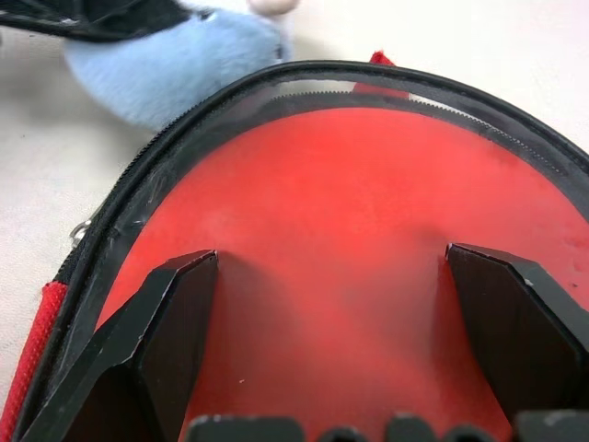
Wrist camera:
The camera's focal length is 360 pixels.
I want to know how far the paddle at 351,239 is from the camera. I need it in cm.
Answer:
10.8cm
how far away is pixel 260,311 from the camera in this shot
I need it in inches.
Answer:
3.9in
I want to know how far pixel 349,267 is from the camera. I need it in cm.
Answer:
10.5cm
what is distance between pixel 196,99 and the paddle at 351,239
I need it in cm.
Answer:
7.5cm
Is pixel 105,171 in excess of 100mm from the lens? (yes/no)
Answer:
yes
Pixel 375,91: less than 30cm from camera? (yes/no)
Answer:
yes
